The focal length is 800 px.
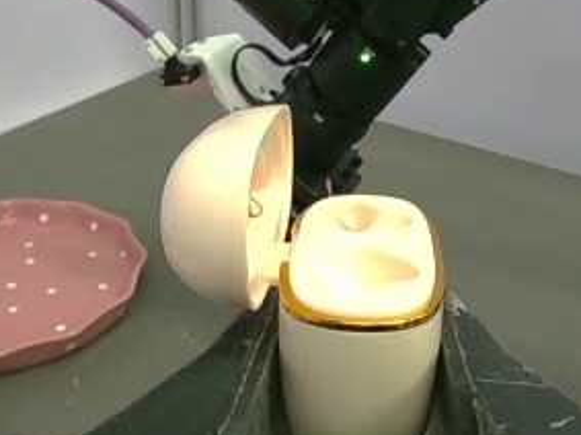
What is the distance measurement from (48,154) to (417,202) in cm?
35.6

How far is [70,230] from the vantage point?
0.646 meters

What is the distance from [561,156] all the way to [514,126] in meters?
0.060

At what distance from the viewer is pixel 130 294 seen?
564 mm

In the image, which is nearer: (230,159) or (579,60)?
(230,159)

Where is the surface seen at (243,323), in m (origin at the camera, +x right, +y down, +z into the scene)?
(-0.007, 0.016, 0.125)

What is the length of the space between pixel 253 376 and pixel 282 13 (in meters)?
0.411

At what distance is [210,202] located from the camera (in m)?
0.101

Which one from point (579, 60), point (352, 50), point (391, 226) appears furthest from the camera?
point (579, 60)

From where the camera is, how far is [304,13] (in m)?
0.481

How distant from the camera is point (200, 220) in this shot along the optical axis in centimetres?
10.2

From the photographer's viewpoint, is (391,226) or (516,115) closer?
(391,226)

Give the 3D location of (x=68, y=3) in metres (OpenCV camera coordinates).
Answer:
(-0.240, -0.234, 0.887)

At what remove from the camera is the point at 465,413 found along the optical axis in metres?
0.089

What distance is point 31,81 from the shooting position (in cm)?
87.8

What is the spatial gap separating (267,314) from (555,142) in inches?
30.21

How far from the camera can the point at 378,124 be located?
2.854 feet

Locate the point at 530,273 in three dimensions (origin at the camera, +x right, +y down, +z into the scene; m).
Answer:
(0.190, 0.045, 0.622)

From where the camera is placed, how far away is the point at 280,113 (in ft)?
0.428

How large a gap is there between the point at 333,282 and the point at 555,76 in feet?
2.500

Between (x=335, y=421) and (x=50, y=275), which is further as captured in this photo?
(x=50, y=275)

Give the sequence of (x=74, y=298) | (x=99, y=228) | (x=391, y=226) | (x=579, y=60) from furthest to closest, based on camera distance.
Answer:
(x=579, y=60), (x=99, y=228), (x=74, y=298), (x=391, y=226)

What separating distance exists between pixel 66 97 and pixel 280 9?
50.5cm
